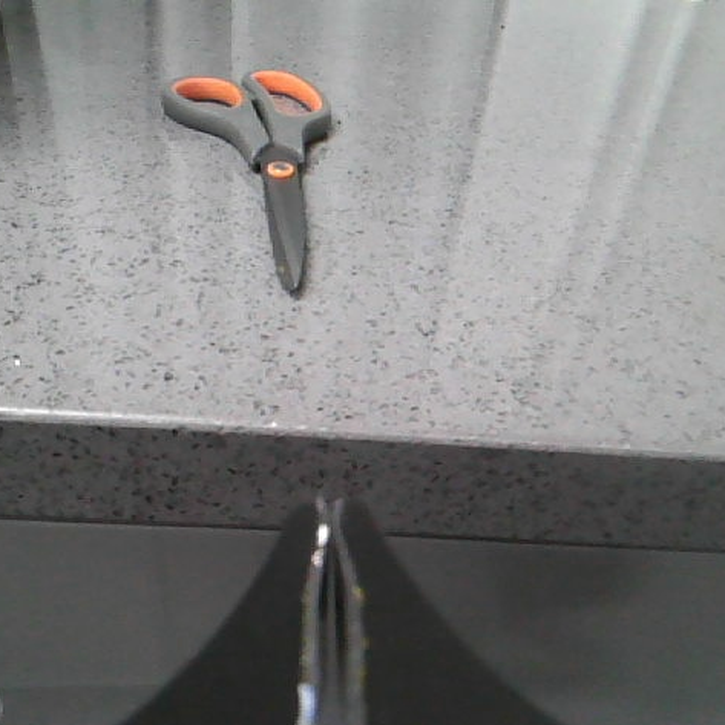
How far away along the pointing direction is the scissors at (270,129) from the gripper fingertips?
a) 0.254 m b) 0.468 m
a
For alignment with the scissors at (270,129), how should the TCP move across and up or down in its own frame?
a) right: 0.023 m, down: 0.046 m b) left: 0.023 m, down: 0.046 m c) left: 0.023 m, up: 0.046 m d) right: 0.023 m, up: 0.046 m
c
